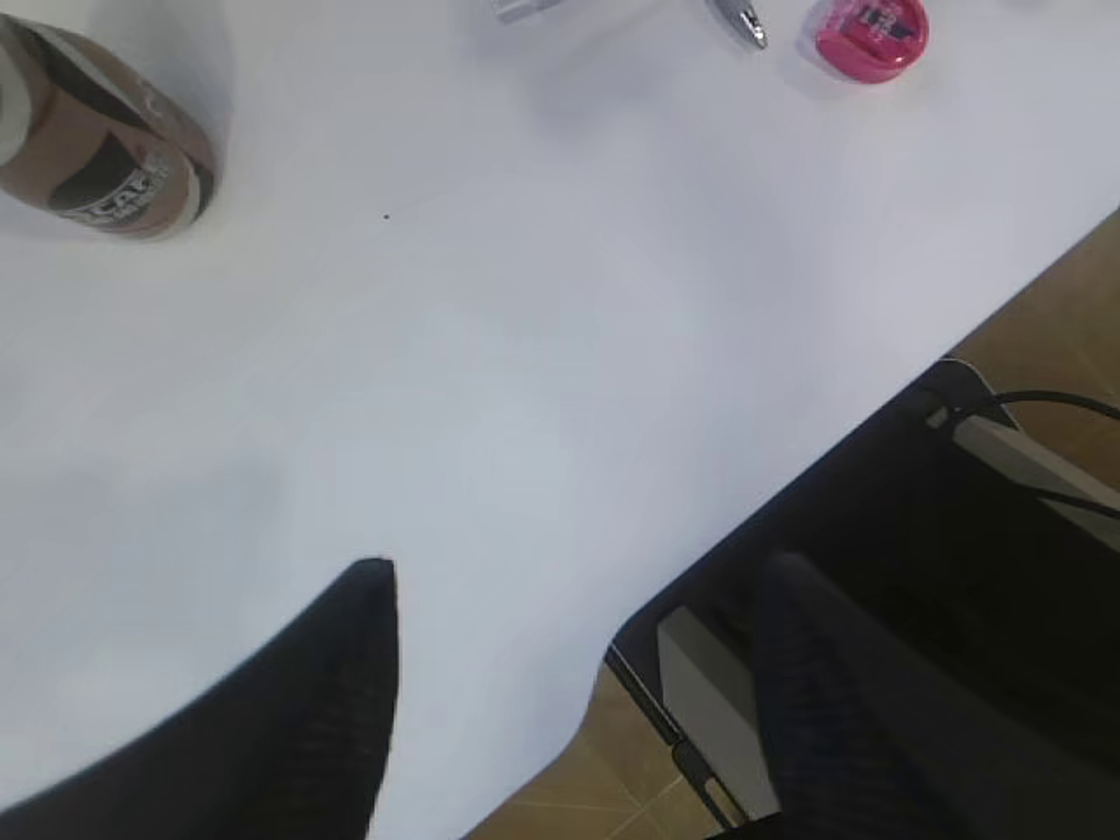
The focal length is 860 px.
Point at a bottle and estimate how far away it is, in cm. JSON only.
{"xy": [98, 149], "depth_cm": 27.0}
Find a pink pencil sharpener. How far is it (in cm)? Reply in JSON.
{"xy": [868, 39], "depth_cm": 35.1}
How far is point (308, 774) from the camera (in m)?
0.08
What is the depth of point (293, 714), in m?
0.08
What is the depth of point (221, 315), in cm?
35.7
